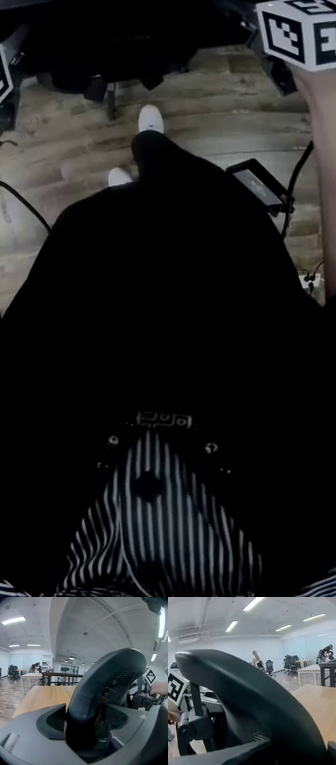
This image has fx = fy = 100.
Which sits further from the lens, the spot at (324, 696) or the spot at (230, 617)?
the spot at (230, 617)
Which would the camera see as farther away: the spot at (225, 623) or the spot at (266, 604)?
the spot at (225, 623)
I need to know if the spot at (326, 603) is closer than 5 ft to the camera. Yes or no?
no
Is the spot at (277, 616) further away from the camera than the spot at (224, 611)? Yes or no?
yes
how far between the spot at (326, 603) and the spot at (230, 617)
15.5 ft
